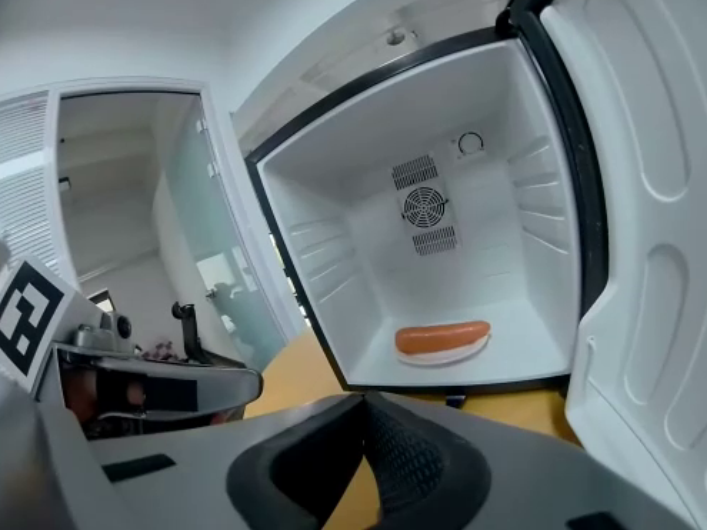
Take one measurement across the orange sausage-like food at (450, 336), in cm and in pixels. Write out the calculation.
Actual size ~ 16.7 cm
Edge pixels: (395, 342), (488, 333)
Apparent size = sqrt((488 - 395)**2 + (342 - 333)**2) = 93 px
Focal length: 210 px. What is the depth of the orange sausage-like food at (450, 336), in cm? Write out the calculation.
Depth = focal length * actual size / apparent size = 210 * 16.7 / 93 = 37.7 cm
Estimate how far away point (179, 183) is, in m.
1.227
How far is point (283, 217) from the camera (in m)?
0.316
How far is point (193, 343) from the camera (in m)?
1.596
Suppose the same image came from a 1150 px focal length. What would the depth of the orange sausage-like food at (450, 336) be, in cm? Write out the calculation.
Depth = focal length * actual size / apparent size = 1150 * 16.7 / 93 = 206.5 cm
